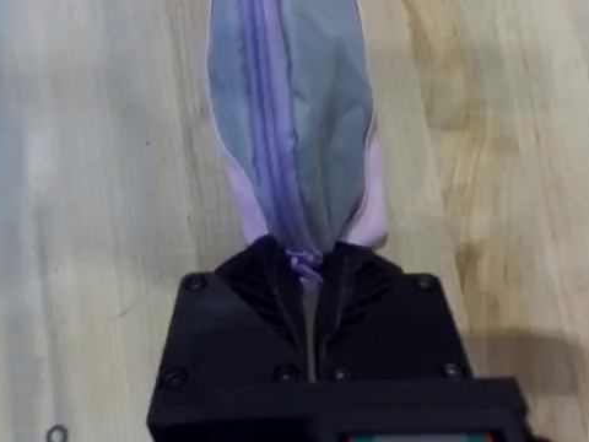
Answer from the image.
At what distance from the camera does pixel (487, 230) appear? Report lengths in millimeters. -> 236 millimeters
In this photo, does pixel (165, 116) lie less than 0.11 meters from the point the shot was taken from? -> no
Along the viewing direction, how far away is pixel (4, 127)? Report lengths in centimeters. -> 26.7 centimeters
